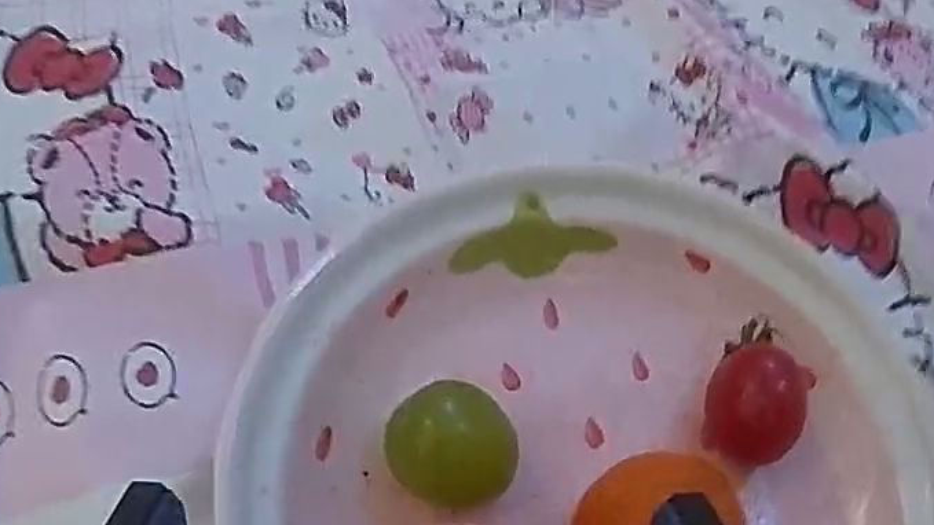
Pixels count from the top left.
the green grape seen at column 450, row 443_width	0.033 m
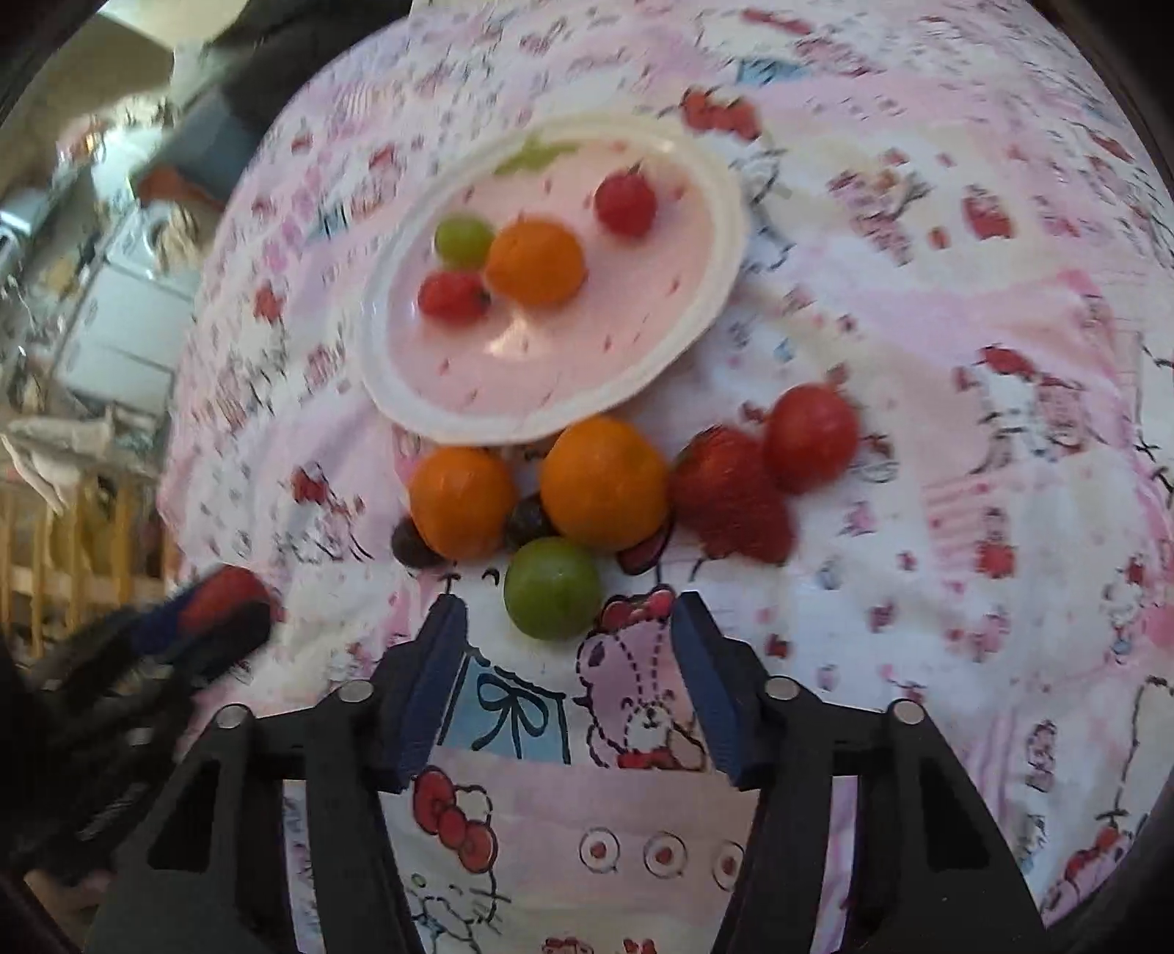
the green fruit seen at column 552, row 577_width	0.030 m
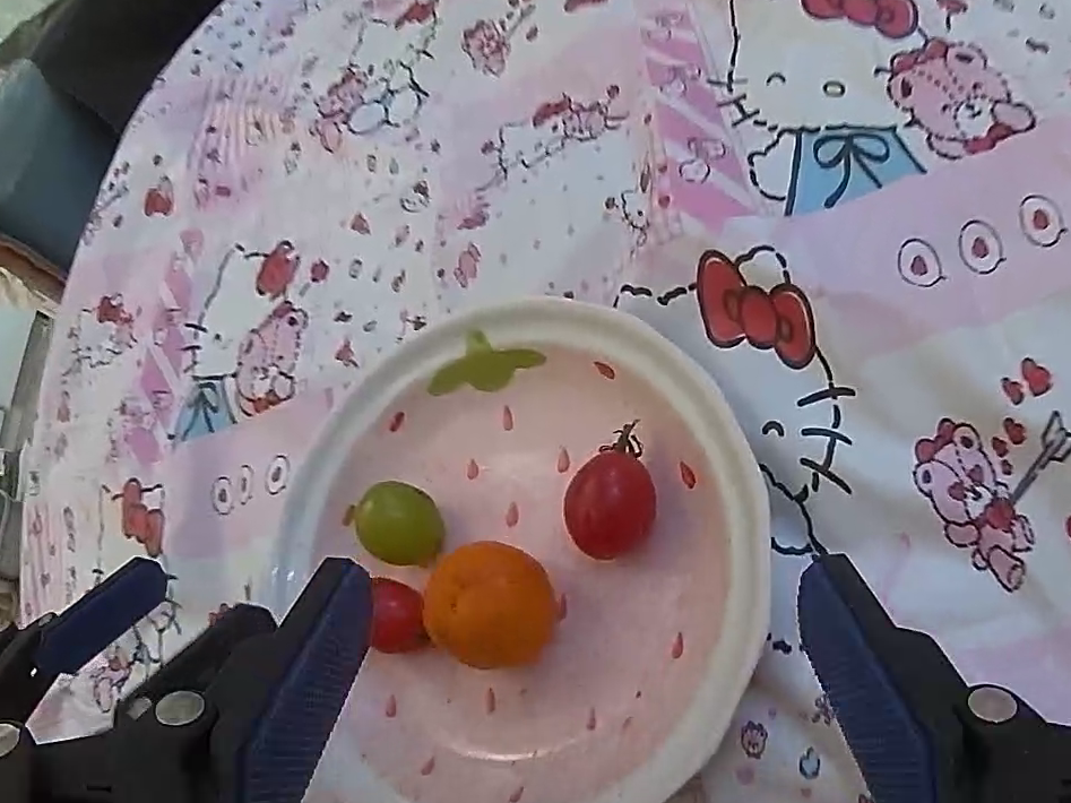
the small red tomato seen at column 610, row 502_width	0.029 m
